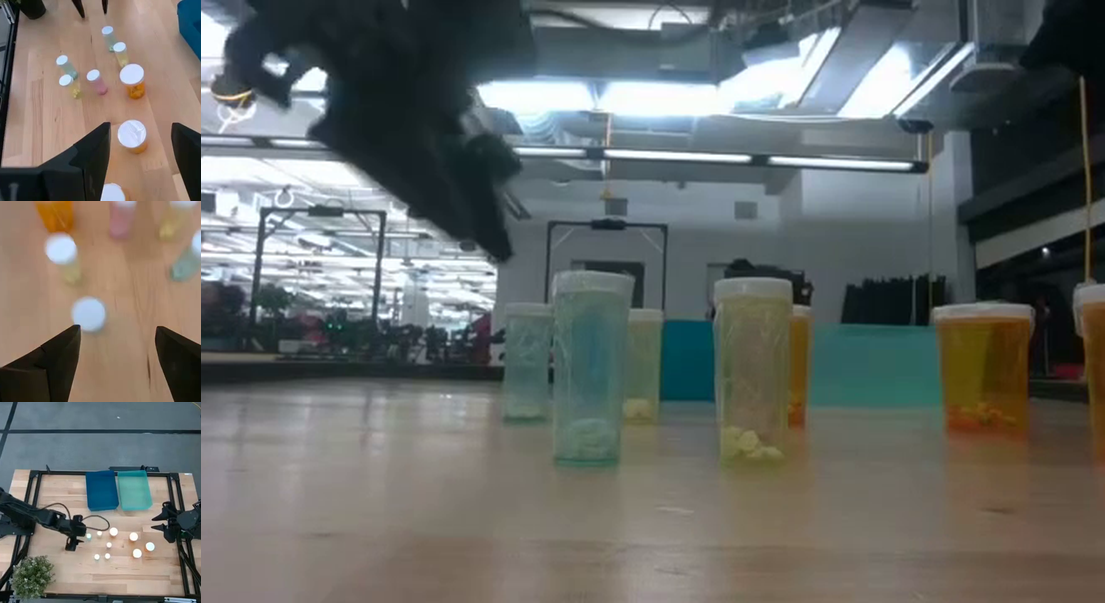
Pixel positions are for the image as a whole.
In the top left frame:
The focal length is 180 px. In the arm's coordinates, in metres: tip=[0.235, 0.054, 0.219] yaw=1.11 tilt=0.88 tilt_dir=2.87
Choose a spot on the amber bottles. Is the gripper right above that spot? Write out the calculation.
Amber bottles: at (132, 135)
Where the gripper would land: (162, 175)
Error right in the picture ≈ -0.039 m
Error up in the picture ≈ 0.051 m
Picture right, in the arm's axes = (cos(yaw), sin(yaw)) = (cos(1.11), sin(1.11)) = (0.445, 0.896)
Picture up, in the arm's axes = (-sin(yaw), cos(yaw)) = (-0.896, 0.445)
Move = error right × picture right + error up × picture up = -0.039 × (0.445, 0.896) + 0.051 × (-0.896, 0.445) = (-0.063, -0.012) m
New position = tip + move = (0.235, 0.054) + (-0.063, -0.012) = (0.172, 0.042) m
Length of the move = √((-0.063)² + (-0.012)²) = 0.064 m
Lined up (within 0.02 m)? 0.064 ≥ 0.02, so no
